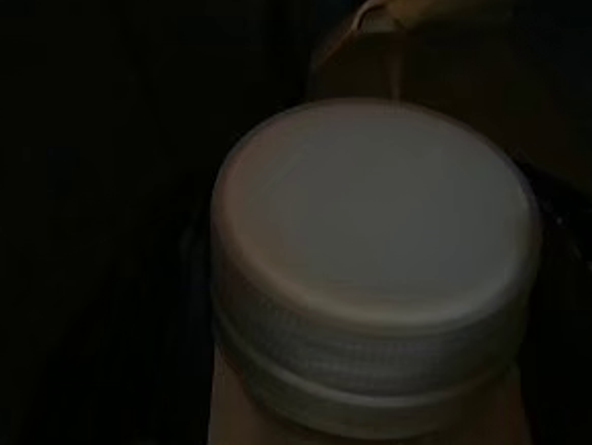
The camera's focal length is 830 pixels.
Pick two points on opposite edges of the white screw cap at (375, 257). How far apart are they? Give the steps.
Physical span ≈ 3.8 cm
Endpoints: (375, 101), (375, 439)
Span in pixels = 439 - 101 = 338 px
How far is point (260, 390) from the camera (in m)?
0.086
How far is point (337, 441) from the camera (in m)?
0.096
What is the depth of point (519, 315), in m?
0.089
